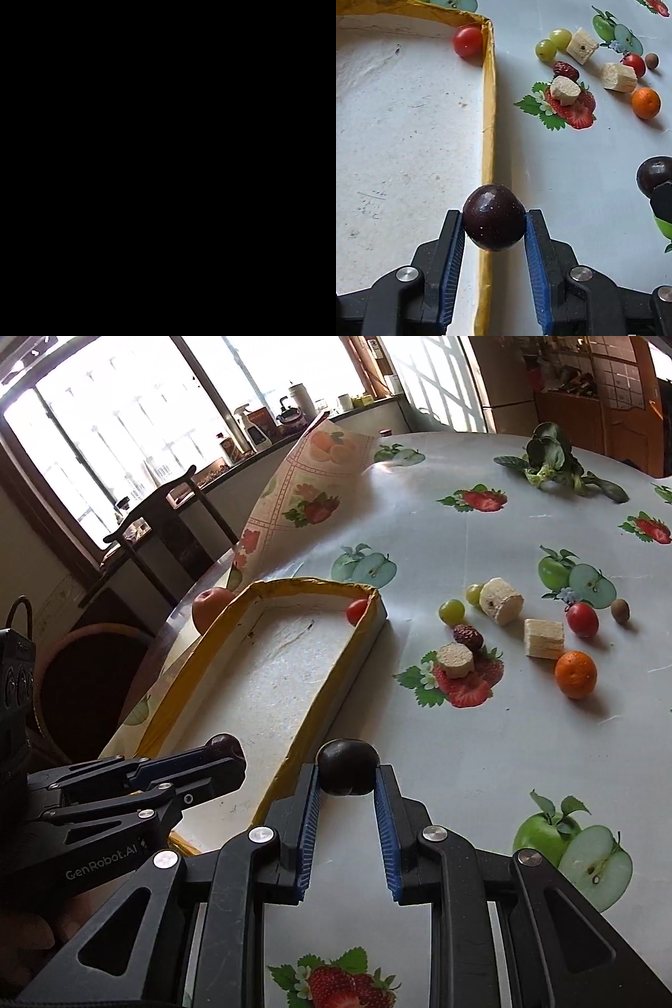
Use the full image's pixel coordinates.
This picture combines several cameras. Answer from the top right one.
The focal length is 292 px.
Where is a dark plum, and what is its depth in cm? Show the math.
Pixel: (493, 223)
Edges: (472, 193), (515, 243)
Apparent size = √((515 - 472)² + (243 - 193)²) = 66 px
Real size ≈ 2.7 cm
Distance = focal length · real size / apparent size = 292 · 2.7 / 66 = 11.9 cm
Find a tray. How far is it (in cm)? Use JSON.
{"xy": [488, 136], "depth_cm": 20.6}
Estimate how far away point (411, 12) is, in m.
0.27
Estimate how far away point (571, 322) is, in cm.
6.2
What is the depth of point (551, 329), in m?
0.06
